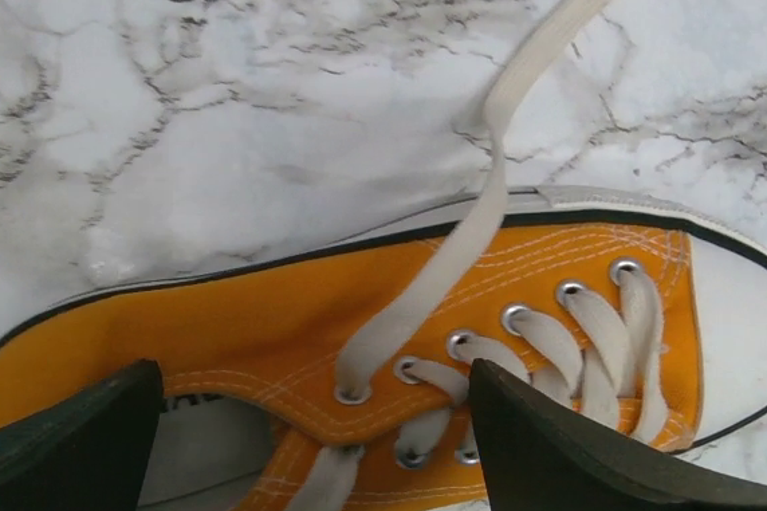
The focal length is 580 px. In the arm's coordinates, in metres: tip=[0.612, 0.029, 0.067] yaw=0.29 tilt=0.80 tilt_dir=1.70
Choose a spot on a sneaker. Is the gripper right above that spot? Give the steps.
Sneaker: pixel (590, 286)
Going straight down, the gripper lands at: (314, 372)
Gap right in the picture ≈ 0.076 m
Gap up in the picture ≈ 0.021 m
Picture right, in the arm's axes = (cos(yaw), sin(yaw)) = (cos(0.29), sin(0.29)) = (0.958, 0.286)
Picture up, in the arm's axes = (-sin(yaw), cos(yaw)) = (-0.286, 0.958)
Move = gap right · picture right + gap up · picture up = 0.076 · (0.958, 0.286) + 0.021 · (-0.286, 0.958) = (0.067, 0.042) m
Goal = tip + move = (0.612, 0.029) + (0.067, 0.042) = (0.679, 0.071) m
Distance to move = √(0.067² + 0.042²) = 0.079 m
Lined up (within 0.02 m)? 0.079 ≥ 0.02, so no
